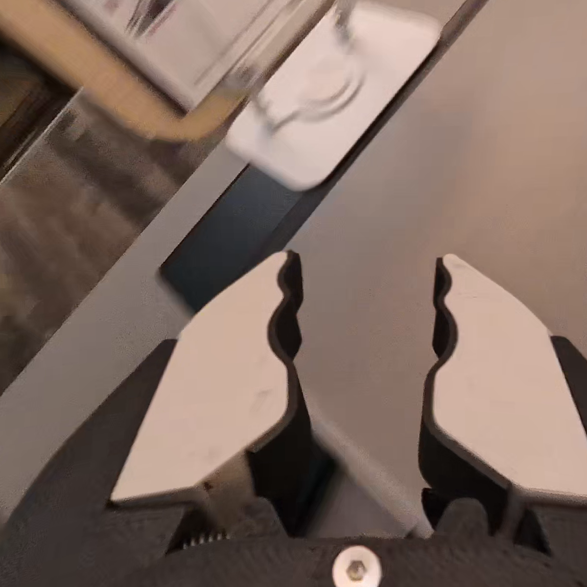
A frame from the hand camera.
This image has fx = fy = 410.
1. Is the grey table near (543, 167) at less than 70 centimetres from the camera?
yes
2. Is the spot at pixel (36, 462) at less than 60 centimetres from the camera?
yes
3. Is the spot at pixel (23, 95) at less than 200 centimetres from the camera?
no
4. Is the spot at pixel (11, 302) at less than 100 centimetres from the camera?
no
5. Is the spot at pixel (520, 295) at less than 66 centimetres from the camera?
yes
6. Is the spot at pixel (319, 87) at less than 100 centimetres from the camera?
yes
